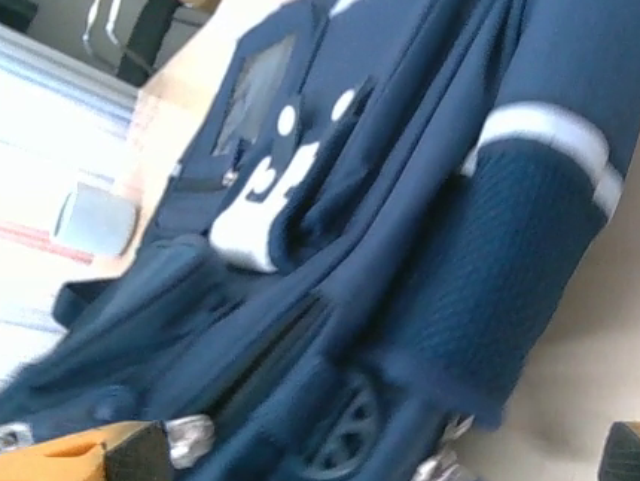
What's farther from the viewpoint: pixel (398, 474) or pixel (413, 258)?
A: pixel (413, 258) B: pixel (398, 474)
A

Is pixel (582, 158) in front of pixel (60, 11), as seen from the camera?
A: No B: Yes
B

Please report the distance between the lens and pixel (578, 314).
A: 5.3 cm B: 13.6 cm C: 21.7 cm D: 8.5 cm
C

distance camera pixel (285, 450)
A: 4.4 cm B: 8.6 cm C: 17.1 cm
C

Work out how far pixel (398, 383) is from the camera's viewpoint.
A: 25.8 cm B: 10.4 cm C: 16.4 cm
C

